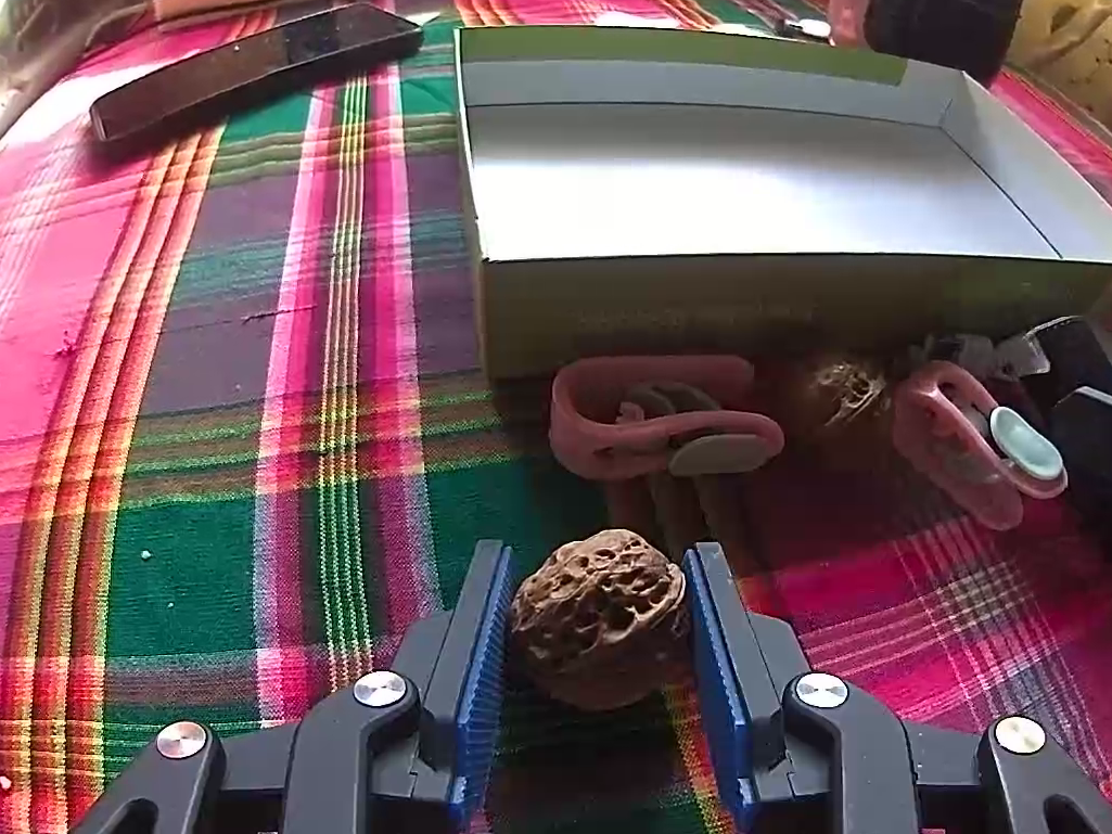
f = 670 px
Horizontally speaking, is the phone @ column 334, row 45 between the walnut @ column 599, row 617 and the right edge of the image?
no
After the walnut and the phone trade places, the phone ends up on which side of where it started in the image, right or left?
right
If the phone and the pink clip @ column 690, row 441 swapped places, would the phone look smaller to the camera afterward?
no
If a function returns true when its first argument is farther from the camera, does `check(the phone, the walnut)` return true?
yes
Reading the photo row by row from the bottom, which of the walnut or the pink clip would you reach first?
the walnut
